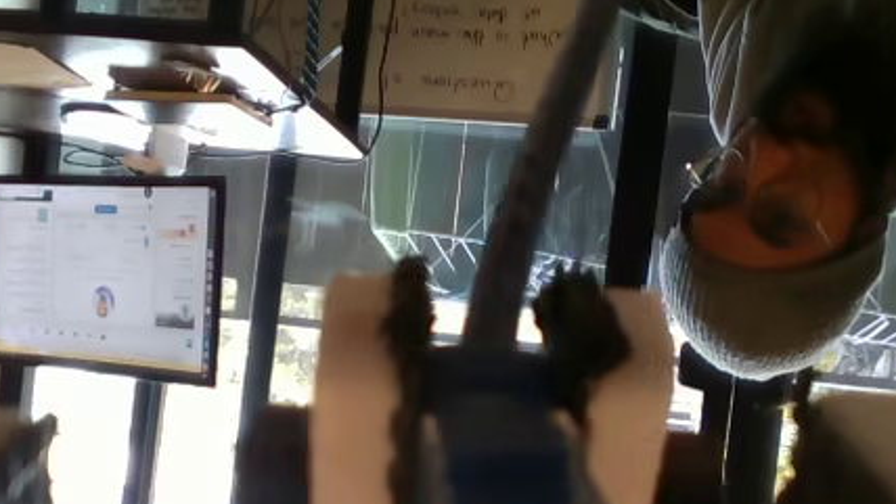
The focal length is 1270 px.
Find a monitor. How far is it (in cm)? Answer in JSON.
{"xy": [105, 279], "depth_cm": 209.5}
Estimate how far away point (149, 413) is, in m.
2.69
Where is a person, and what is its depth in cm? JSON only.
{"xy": [817, 107], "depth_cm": 115.2}
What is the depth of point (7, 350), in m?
2.19
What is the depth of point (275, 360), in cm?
261.1
